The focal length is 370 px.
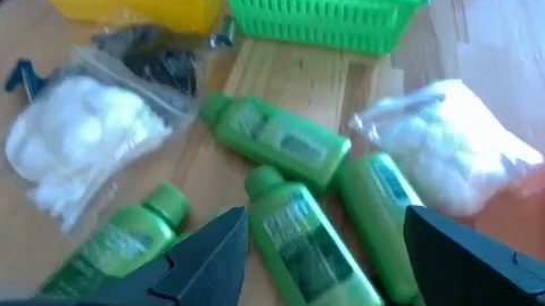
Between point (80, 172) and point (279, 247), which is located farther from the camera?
point (80, 172)

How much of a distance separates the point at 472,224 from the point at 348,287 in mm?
94

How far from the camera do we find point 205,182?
0.742 feet

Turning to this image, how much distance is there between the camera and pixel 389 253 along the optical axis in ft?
0.574

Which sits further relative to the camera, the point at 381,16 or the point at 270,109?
the point at 381,16

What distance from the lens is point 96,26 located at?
317 millimetres

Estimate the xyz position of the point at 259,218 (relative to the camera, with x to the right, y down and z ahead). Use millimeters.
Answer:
(-6, 34, 191)

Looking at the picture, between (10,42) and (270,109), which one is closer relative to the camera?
(270,109)

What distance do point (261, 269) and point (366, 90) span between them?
0.500ft

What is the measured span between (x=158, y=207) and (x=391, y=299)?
0.125m

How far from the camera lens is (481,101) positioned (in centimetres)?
26.2

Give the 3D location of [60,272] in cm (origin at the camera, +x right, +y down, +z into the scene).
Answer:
(-9.6, 5.4, 17.2)

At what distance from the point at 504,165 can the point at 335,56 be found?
14.9 centimetres

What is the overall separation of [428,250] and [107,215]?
183 millimetres

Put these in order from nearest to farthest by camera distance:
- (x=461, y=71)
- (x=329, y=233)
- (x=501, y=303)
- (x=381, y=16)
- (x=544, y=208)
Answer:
(x=501, y=303)
(x=329, y=233)
(x=544, y=208)
(x=381, y=16)
(x=461, y=71)

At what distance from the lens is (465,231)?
0.082 metres

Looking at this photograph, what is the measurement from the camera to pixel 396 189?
0.628ft

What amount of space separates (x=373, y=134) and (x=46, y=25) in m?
0.285

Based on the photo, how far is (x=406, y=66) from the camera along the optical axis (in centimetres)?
28.5

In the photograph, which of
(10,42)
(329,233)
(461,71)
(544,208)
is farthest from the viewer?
(10,42)

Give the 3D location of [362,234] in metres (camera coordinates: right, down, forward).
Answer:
(0.048, 0.043, 0.192)

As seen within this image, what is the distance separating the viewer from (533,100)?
262 millimetres

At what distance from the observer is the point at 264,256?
0.606 feet
